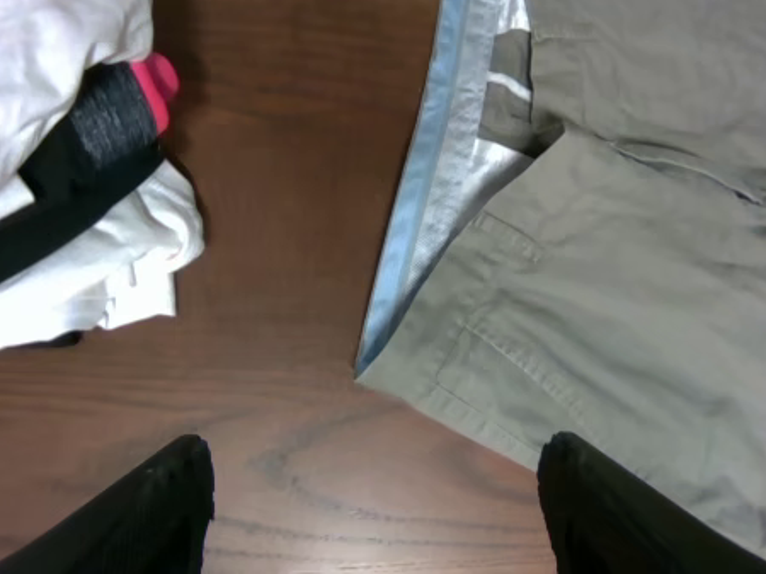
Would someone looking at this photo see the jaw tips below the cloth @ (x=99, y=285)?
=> Yes.
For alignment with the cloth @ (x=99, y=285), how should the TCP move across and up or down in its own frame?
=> It's 15.3 centimetres left and 6.9 centimetres down in the gripper's frame.
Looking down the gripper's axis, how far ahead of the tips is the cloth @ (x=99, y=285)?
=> Approx. 19.5 centimetres.
